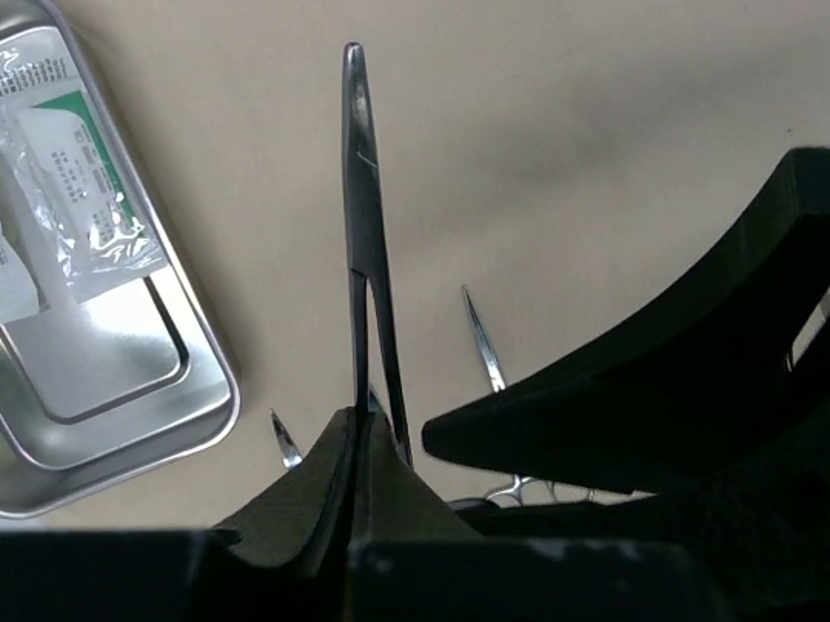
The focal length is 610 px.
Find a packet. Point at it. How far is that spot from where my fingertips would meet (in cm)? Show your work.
Where the fingertips would meet: pixel (366, 423), depth ≈ 14.9 cm
Packet: pixel (25, 85), depth ≈ 30.4 cm
Ahead = object depth - fingertip depth = 30.4 - 14.9 = 15.5 cm
Right of the fingertips ≈ -17.9 cm
Down from the fingertips ≈ -15.3 cm
Total distance = √(ahead² + right² + down²) = √(15.5² + (-17.9)² + (-15.3)²) = 28.2 cm
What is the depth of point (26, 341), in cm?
33.9
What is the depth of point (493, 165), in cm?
32.9
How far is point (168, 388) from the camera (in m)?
0.35
